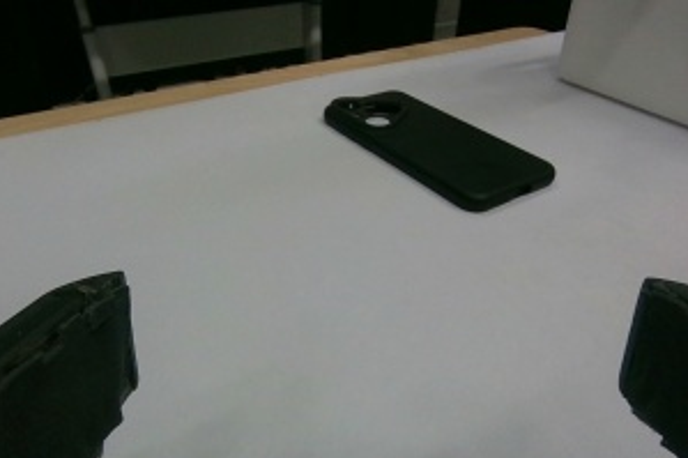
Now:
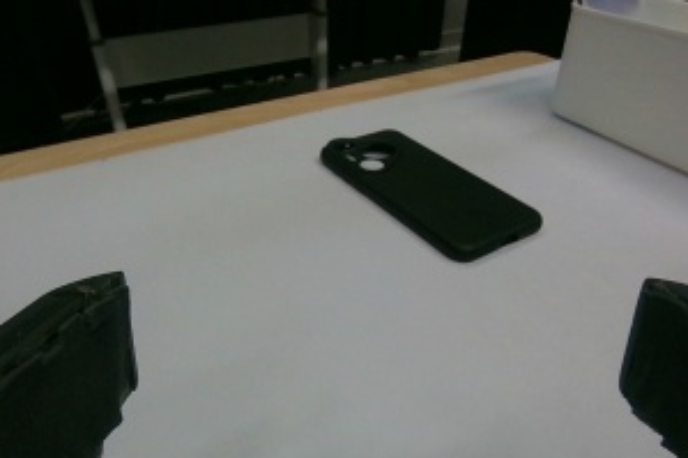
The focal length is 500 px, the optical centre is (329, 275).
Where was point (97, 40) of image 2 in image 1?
[88, 27]
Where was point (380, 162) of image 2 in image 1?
[386, 118]
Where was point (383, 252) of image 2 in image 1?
[392, 203]
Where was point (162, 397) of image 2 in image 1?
[165, 340]
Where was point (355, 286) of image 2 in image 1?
[365, 235]
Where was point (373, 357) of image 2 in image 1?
[388, 301]
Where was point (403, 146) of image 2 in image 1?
[408, 105]
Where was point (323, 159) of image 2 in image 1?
[326, 118]
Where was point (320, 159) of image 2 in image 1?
[324, 119]
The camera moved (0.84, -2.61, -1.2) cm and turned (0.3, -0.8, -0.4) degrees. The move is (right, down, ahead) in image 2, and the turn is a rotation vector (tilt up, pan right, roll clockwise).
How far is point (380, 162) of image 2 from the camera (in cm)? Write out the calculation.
Match in image 1: (386, 118)
Lens distortion: small
Corrected for the turn = (386, 118) rotated by (-0.3, 0.8, 0.4) degrees = (394, 121)
Parallax in y = 121 − 162 = -41 px
Pixels from centre = 121 − 275 = -154 px
Depth = (focal length × move down − pixels from centre × move ahead) ÷ parallax = (500 × (-2.61) − (-154) × (-1.2)) ÷ (-41) = (-1305 − 184.8) ÷ (-41) = -1489.8 ÷ (-41) = 36.3 cm
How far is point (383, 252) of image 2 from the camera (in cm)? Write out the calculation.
Match in image 1: (392, 203)
Lens distortion: small
Corrected for the turn = (392, 203) rotated by (-0.3, 0.8, 0.4) degrees = (400, 206)
Parallax in y = 206 − 252 = -46 px
Pixels from centre = 206 − 275 = -69 px
Depth = (focal length × move down − pixels from centre × move ahead) ÷ parallax = (500 × (-2.61) − (-69) × (-1.2)) ÷ (-46) = (-1305 − 82.8) ÷ (-46) = -1387.8 ÷ (-46) = 30.2 cm
